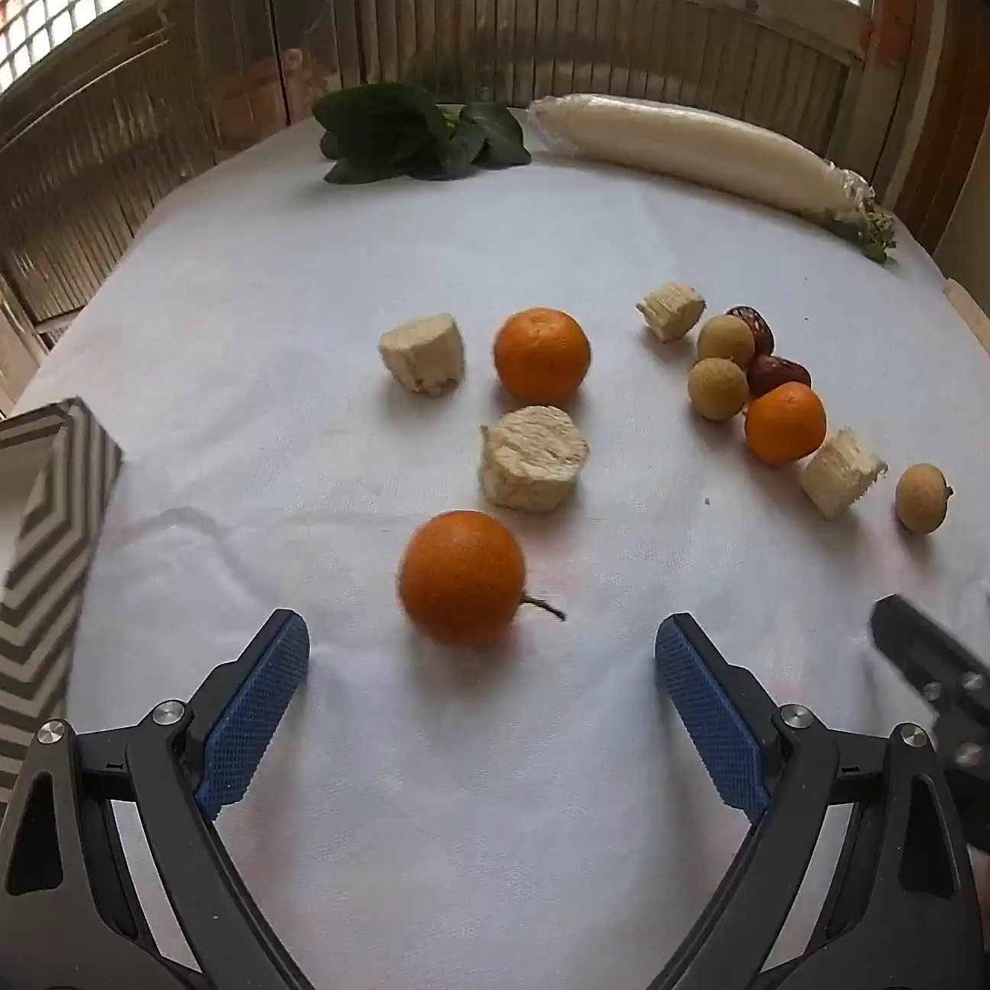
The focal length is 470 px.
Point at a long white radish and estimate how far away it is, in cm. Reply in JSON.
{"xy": [744, 159], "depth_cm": 25.2}
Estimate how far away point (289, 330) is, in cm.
18.0
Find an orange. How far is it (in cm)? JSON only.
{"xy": [541, 349], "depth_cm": 13.2}
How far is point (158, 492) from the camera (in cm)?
13.5
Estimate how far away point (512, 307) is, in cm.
18.1
